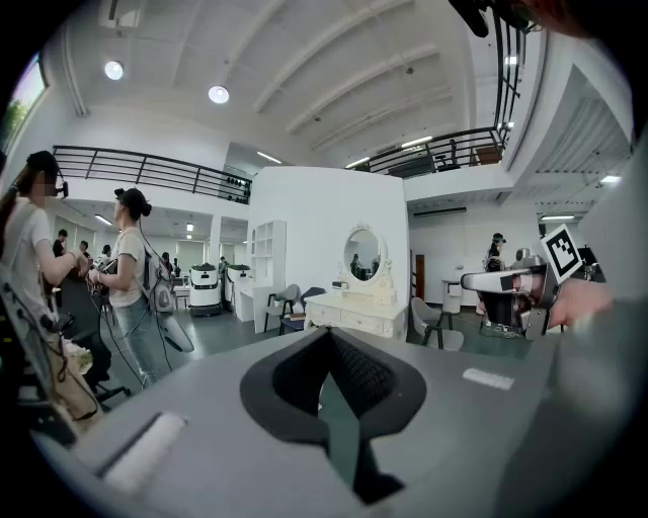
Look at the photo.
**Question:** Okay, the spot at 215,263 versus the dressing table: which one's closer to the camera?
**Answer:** The dressing table.

